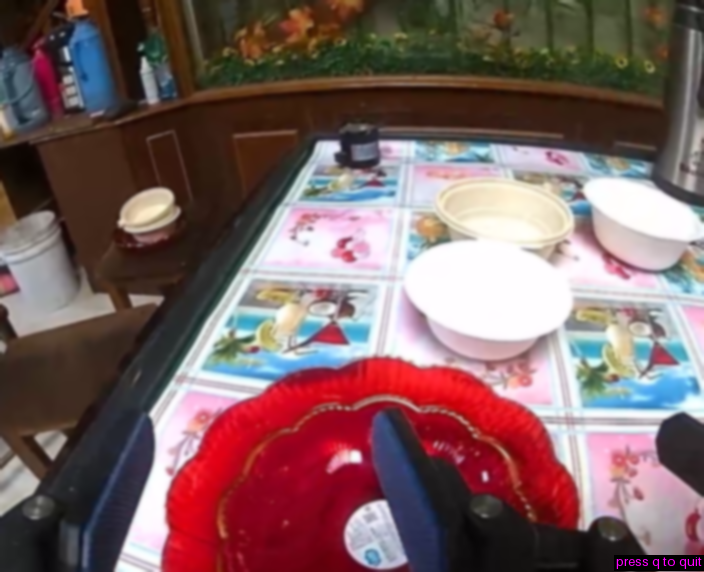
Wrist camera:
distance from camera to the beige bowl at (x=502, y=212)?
49.1 cm.

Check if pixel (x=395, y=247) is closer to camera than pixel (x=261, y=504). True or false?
False.

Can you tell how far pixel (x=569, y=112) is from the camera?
124.2 cm.

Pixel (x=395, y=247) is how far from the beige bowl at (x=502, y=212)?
13.4 cm.

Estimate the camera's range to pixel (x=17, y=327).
155.8 cm.

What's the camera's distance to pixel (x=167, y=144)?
140.9 cm.

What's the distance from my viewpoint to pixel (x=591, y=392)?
30.1 cm.

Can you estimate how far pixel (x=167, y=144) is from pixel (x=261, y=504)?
144.7 cm.

